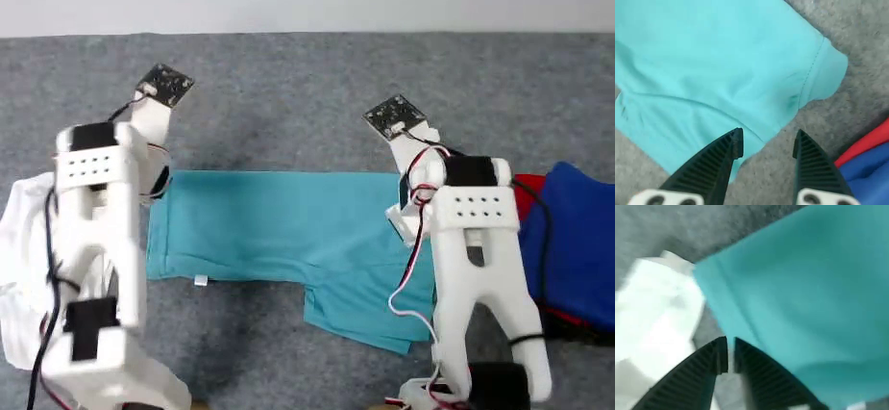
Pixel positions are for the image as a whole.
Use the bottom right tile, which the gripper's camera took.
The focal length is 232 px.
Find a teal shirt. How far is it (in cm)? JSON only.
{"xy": [809, 293], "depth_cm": 17.8}
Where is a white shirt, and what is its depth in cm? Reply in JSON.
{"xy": [645, 313], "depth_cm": 16.2}
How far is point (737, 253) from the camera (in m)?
0.178
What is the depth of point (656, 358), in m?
0.189
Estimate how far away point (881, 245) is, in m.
0.167
